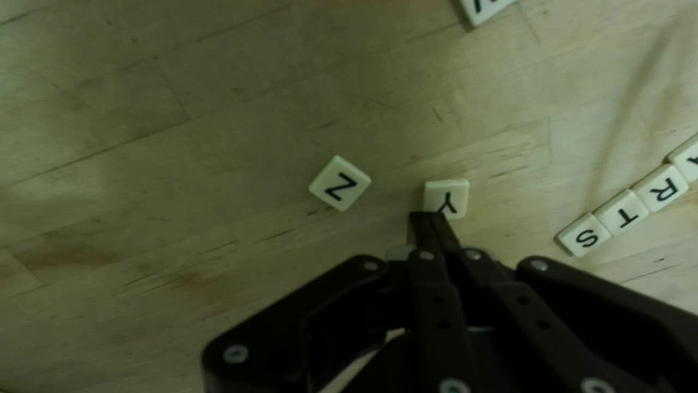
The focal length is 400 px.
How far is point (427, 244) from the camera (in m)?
0.14
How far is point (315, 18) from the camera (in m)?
0.13
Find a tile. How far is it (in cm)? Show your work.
Pixel: (340, 183)
Edge pixels: (321, 171), (358, 197)
Apparent size = sqrt((358 - 321)^2 + (197 - 171)^2) = 45 px
Actual size: about 1.9 cm
Depth = focal length * actual size / apparent size = 400 * 1.9 / 45 = 16.9 cm
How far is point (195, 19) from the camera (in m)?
0.13
